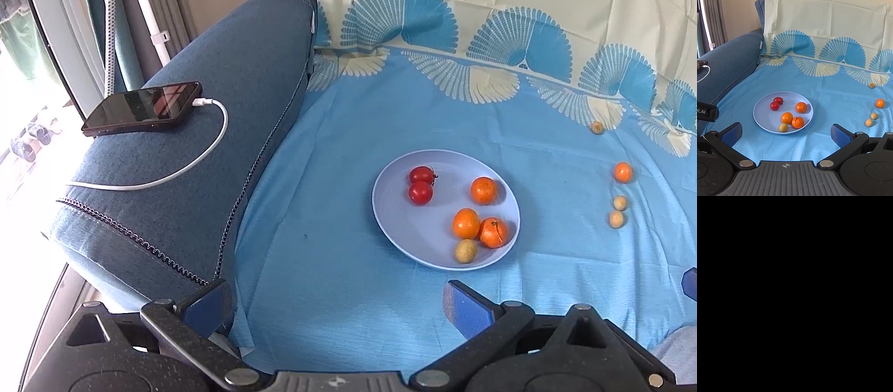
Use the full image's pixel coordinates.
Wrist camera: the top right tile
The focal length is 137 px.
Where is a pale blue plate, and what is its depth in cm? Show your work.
Pixel: (761, 117)
Opposite edges: (753, 114), (813, 110)
Size in pixels = √((813 - 753)² + (114 - 110)²) = 60 px
Physical size ≈ 19.8 cm
Distance from the camera = focal length · physical size / size in pixels = 137 · 19.8 / 60 = 45.2 cm
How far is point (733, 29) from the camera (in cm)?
102.5
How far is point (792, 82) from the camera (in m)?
0.610
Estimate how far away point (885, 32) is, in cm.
56.0
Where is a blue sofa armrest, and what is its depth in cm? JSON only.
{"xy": [730, 64], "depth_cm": 54.4}
